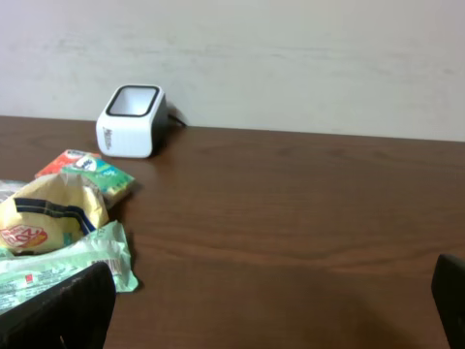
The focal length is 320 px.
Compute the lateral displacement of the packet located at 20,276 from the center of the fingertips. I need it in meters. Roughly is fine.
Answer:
Left by 0.20 meters
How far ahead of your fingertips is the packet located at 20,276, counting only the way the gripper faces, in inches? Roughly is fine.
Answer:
5 inches
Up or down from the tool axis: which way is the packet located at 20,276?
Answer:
Down
